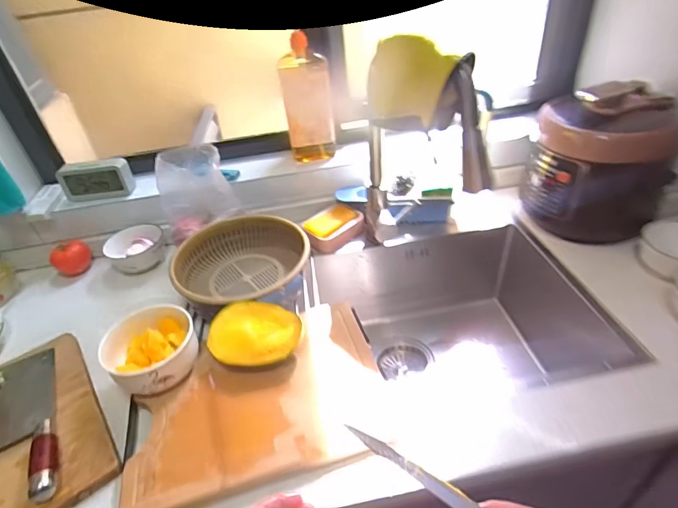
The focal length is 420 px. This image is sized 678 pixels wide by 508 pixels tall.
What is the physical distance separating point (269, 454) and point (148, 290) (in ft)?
1.551

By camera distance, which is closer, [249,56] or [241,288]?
[241,288]

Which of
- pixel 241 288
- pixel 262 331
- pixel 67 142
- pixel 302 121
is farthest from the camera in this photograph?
pixel 67 142

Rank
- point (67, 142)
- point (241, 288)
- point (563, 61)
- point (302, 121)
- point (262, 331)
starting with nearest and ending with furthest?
point (262, 331), point (241, 288), point (302, 121), point (563, 61), point (67, 142)

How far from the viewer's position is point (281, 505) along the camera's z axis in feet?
1.167

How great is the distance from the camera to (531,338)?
912 millimetres

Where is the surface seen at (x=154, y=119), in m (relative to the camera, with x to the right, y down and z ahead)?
(-0.906, -0.662, 2.061)

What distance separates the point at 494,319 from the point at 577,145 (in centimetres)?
39.5

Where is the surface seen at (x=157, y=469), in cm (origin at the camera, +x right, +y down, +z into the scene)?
(-21.9, 26.0, 50.5)

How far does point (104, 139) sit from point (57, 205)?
1.330 meters

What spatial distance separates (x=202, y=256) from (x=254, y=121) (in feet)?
4.988

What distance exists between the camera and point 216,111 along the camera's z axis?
209.8 centimetres

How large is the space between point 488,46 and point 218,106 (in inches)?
54.80

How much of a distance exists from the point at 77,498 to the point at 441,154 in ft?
2.559

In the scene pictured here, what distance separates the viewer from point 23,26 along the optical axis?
1605 mm

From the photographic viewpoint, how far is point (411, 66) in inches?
23.32

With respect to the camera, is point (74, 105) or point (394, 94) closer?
point (394, 94)

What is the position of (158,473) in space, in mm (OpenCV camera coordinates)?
(-215, 262, 501)

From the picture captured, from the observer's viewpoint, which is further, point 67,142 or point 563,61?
point 67,142

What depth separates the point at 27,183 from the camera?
2.944 feet

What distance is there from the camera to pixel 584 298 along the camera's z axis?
2.298ft

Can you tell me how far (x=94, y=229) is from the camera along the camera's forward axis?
3.060 feet

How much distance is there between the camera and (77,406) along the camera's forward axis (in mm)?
595
